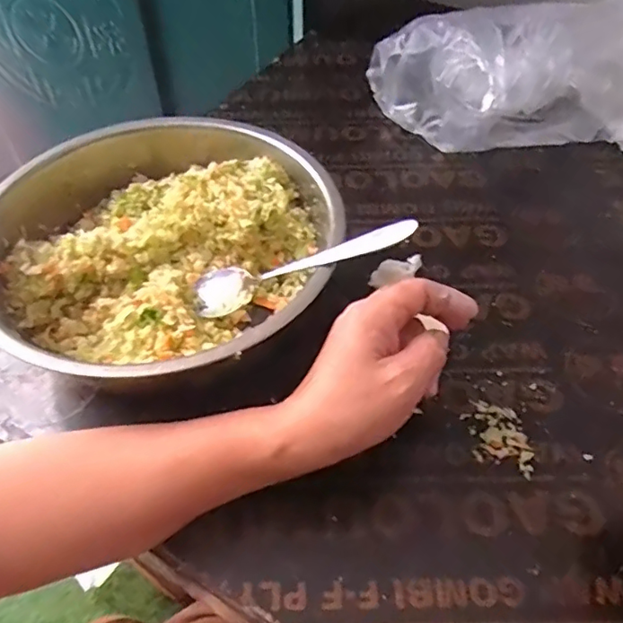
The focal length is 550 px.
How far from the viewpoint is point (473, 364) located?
40.2cm

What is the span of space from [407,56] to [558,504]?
16.41 inches

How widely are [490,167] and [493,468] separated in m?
0.315

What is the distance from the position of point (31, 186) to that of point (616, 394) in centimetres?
45.1

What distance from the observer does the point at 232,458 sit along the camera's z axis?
0.292 meters

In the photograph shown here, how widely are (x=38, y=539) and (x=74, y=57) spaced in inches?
28.72

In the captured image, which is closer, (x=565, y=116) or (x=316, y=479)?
(x=316, y=479)

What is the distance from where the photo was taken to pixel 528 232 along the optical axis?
0.502 metres

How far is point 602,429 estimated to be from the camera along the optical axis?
371 mm

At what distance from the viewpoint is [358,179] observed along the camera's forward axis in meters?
0.543

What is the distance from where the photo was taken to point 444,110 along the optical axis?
538 mm

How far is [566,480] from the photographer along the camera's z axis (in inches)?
13.64

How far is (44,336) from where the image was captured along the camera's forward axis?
1.270 feet

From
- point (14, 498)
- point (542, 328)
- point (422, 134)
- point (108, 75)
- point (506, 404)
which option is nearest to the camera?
point (14, 498)

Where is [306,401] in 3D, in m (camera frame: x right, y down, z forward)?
(-0.003, 0.049, 0.299)

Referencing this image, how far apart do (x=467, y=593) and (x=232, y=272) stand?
247mm

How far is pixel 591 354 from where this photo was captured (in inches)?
16.00

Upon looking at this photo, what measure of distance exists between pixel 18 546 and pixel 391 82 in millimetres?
508

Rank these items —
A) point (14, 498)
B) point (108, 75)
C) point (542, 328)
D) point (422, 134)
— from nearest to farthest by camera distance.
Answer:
1. point (14, 498)
2. point (542, 328)
3. point (422, 134)
4. point (108, 75)

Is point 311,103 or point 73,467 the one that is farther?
point 311,103

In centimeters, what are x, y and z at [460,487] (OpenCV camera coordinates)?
(9.3, 11.0, 34.6)

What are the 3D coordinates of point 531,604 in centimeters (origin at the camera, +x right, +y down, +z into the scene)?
(12.2, 16.3, 30.7)

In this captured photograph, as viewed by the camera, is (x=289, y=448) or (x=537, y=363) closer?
(x=289, y=448)
